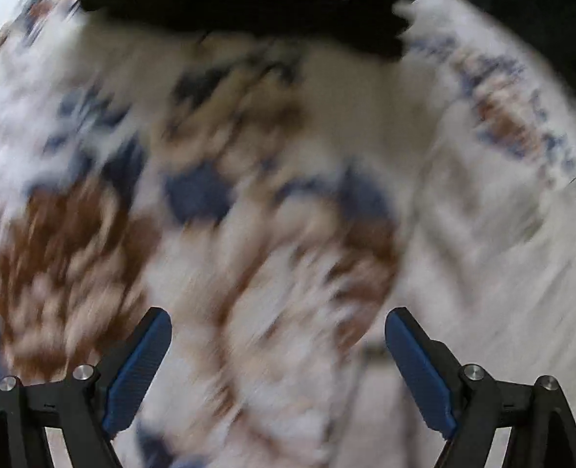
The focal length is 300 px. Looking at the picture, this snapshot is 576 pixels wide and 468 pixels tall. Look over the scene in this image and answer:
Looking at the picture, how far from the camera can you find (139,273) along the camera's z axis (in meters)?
0.137

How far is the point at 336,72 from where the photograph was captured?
18.7cm

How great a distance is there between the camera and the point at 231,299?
14.3 centimetres

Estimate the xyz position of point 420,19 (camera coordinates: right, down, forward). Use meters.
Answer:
(0.139, -0.217, 0.222)

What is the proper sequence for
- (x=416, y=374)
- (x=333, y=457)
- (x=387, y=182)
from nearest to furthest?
(x=416, y=374) < (x=333, y=457) < (x=387, y=182)

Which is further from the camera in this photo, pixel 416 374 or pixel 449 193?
pixel 449 193

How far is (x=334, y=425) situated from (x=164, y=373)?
9.1 centimetres

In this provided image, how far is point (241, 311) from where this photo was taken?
0.142 m

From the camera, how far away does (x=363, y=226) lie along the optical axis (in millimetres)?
161

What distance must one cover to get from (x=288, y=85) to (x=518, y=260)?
0.200 meters

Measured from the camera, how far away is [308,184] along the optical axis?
0.537 feet

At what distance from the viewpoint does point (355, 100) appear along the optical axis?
182 mm

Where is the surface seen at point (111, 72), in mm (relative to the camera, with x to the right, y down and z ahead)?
(-154, -141, 197)

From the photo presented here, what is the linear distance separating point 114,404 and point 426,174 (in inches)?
7.63

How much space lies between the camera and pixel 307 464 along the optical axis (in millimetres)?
124

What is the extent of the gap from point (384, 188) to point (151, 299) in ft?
0.466

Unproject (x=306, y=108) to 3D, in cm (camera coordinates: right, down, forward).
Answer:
(1.2, -8.0, 17.6)

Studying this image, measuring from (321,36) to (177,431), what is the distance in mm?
282

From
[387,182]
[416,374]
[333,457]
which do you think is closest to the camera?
[416,374]

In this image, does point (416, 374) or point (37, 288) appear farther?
point (37, 288)

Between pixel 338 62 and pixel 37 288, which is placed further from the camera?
pixel 338 62

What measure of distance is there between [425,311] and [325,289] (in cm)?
6.0

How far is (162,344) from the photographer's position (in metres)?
0.094
